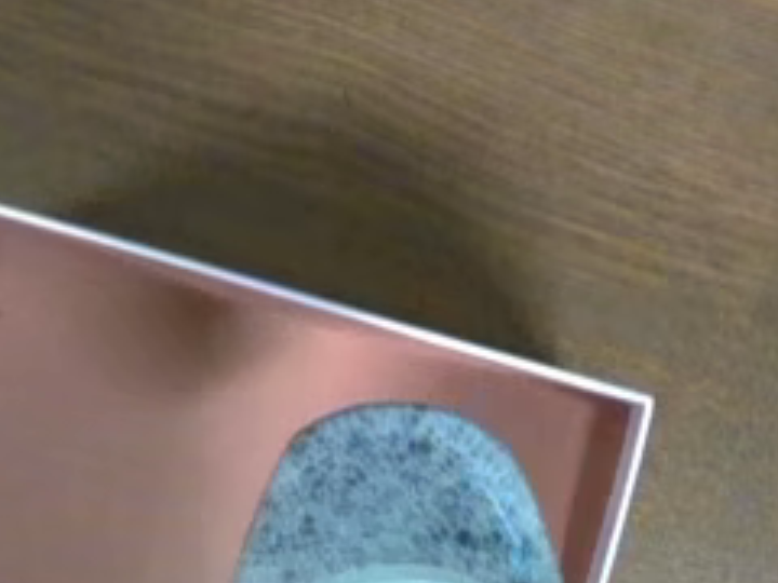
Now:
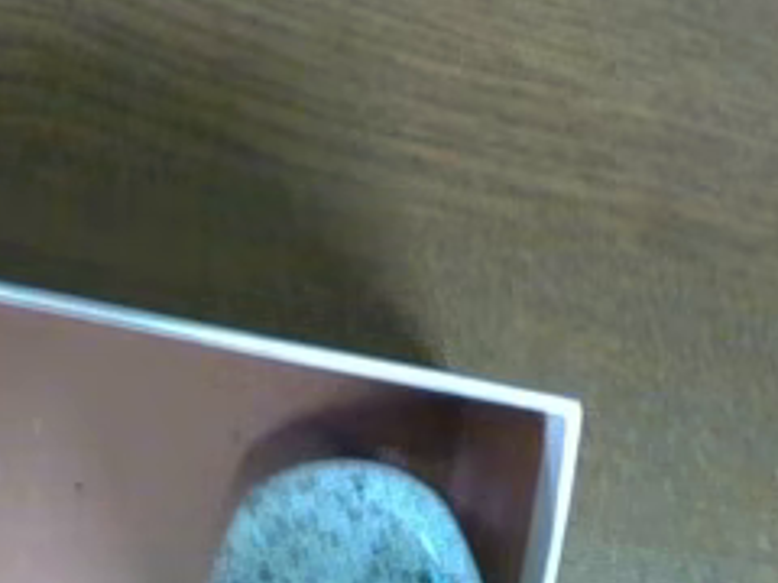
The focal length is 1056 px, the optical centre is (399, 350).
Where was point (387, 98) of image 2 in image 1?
[567, 191]
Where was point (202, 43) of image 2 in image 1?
[437, 140]
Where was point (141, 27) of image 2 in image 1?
[395, 124]
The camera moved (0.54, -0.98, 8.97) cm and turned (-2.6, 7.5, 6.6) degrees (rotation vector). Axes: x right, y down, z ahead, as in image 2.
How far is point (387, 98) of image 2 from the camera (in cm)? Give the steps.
Same point in image 1: (567, 191)
Lens distortion: small
Corrected for the turn = (567, 191) rotated by (2.6, -7.5, -6.6) degrees = (406, 133)
Shift in y = 133 - 98 = 35 px
Pixels from centre = 133 - 350 = -217 px
Depth = (focal length × move down - pixels from centre × move ahead) / shift = (1056 × (-0.98) - (-217) × 8.97) / 35 = (-1034.88 - (-1946.49)) / 35 = 911.61 / 35 = 26.0 cm
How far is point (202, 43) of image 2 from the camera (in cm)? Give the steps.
Same point in image 1: (437, 140)
Lens distortion: small
Corrected for the turn = (437, 140) rotated by (2.6, -7.5, -6.6) degrees = (271, 93)
Shift in x = 271 - 202 = 69 px
Pixels from centre = 271 - 399 = -128 px
Depth = (focal length × move right - pixels from centre × move ahead) / shift = (1056 × 0.54 - (-128) × 8.97) / 69 = (570.24 - (-1148.16)) / 69 = 1718.4 / 69 = 24.9 cm
